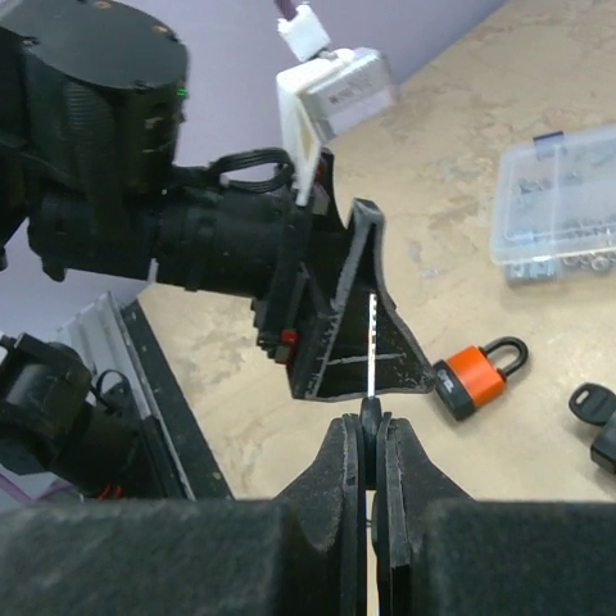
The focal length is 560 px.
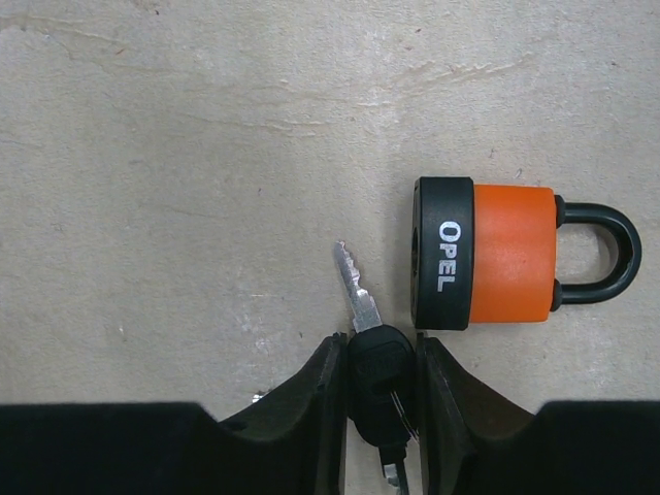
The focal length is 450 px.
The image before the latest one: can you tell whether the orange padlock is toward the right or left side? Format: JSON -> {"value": "right"}
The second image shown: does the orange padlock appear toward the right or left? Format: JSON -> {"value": "right"}
